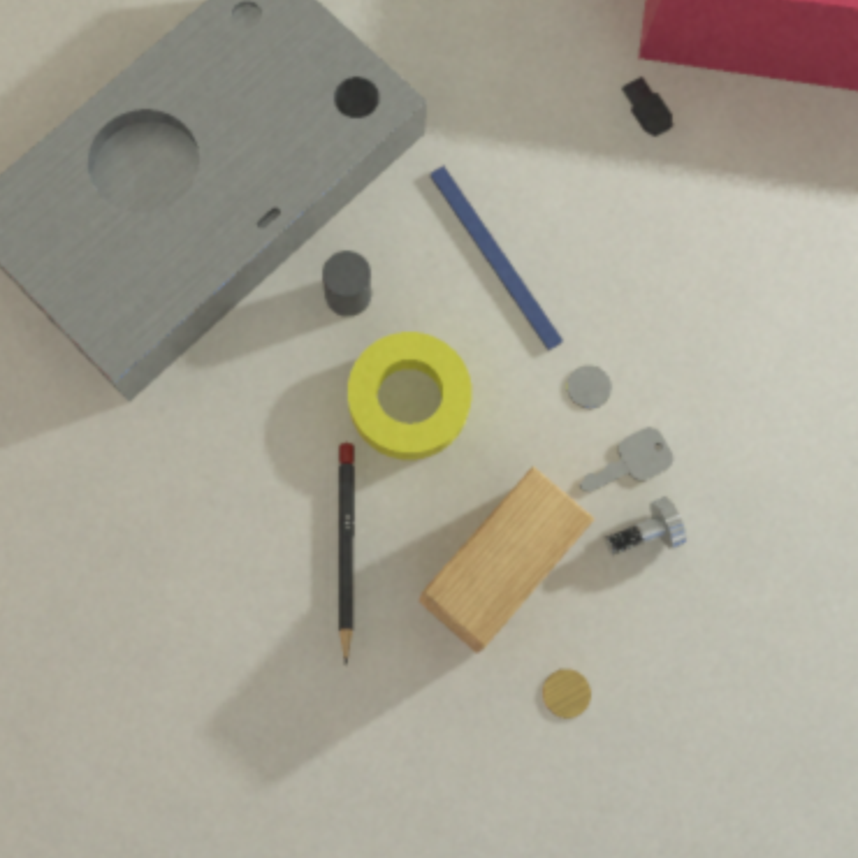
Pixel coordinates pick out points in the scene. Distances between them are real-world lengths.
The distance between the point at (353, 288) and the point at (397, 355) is 39 mm.
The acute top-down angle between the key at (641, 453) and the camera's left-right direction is 27°.
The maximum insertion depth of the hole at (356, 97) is 33 mm.
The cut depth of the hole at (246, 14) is 4 mm.
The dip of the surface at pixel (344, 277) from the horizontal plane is 0°.
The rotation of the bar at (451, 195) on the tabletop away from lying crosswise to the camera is 58°.
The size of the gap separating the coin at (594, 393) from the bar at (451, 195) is 15 mm.
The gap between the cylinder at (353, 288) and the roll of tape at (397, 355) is 21 mm.
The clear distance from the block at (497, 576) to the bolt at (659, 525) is 10 mm.
